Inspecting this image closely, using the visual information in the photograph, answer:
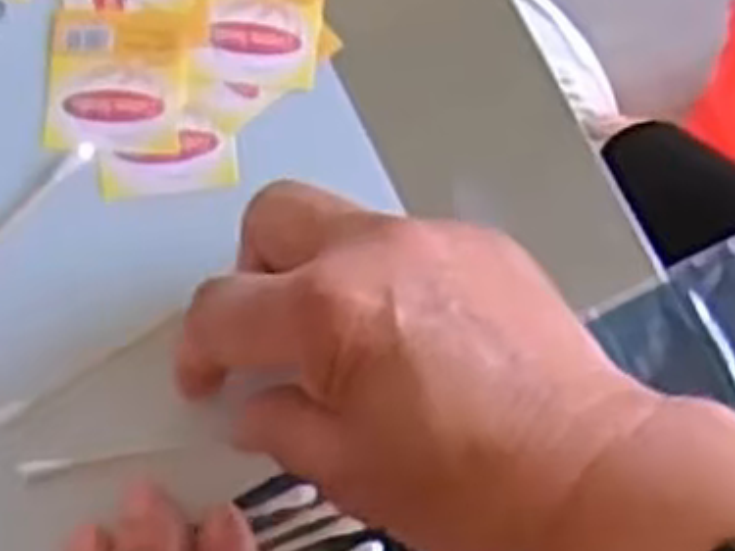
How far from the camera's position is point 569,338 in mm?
355

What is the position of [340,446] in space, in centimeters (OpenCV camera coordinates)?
(-0.6, 4.0, 34.9)

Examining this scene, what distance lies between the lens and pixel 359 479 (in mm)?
349

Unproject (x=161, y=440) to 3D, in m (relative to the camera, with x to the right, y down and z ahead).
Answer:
(-0.056, 0.045, 0.410)

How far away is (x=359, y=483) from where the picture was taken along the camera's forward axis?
350 mm

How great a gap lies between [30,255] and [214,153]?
5.9 cm

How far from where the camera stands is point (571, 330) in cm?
35.7

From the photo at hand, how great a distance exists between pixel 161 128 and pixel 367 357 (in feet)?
0.414

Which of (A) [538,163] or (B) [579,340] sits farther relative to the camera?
(A) [538,163]

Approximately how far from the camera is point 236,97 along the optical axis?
431mm

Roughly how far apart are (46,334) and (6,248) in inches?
1.09

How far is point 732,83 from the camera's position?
72.7 cm

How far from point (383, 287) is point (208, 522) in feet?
0.311

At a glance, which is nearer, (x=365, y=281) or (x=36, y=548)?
(x=365, y=281)

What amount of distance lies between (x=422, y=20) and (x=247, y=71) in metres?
0.053

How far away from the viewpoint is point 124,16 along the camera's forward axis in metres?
0.437

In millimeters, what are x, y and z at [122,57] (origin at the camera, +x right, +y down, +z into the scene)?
(-71, -63, 433)

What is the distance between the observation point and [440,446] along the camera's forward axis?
0.333m

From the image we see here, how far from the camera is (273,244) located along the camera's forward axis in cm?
37.8

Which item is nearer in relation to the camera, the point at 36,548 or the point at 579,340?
the point at 579,340

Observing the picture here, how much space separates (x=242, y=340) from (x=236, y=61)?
11.0 cm
